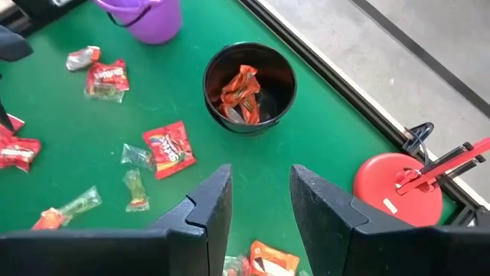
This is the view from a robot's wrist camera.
**Question:** Scanning the photo bottom row first and moving up, which gets encountered earlier, the red candy packet seen at <165, 139> or the black cup?
**Answer:** the red candy packet

**Question:** Reading the scene left to right like a line of text, which comes first, the red candy packet seen at <165, 139> or the black cup?
**Answer:** the red candy packet

**Question:** For a vector drawn from the red candy packet seen at <165, 139> to the black cup in image coordinates, does its horizontal component point left or right?
**Answer:** right

